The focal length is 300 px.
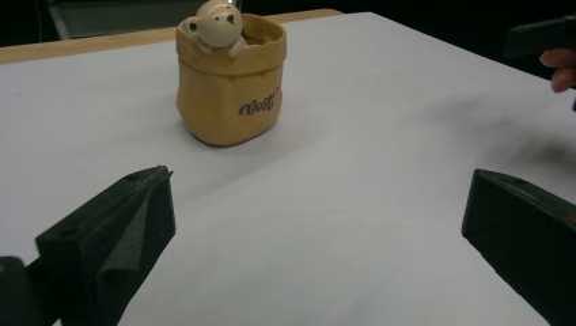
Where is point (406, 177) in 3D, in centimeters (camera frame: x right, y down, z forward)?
(9.3, 1.1, 23.2)

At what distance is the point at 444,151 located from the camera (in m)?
0.265

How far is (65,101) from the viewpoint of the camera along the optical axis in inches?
9.84

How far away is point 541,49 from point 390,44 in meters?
0.243

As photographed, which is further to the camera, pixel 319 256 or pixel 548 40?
pixel 548 40

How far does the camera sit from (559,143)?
0.299 m

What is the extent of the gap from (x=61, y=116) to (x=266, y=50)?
175mm

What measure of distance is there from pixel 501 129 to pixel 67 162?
0.390 metres

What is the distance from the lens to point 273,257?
16.6 cm

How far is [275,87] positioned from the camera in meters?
0.224

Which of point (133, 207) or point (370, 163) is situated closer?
point (133, 207)

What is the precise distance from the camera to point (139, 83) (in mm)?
286

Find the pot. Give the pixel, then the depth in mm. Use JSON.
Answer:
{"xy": [232, 82], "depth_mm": 196}

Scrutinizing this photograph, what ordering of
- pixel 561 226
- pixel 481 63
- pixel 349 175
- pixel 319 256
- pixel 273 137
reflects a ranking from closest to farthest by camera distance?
pixel 561 226 → pixel 319 256 → pixel 349 175 → pixel 273 137 → pixel 481 63

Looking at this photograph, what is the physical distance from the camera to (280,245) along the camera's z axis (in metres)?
0.172

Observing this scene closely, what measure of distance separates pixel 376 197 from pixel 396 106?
0.144 meters

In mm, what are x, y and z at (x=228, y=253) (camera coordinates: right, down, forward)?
(-33, 50, 164)

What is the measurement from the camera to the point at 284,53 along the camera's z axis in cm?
22.0
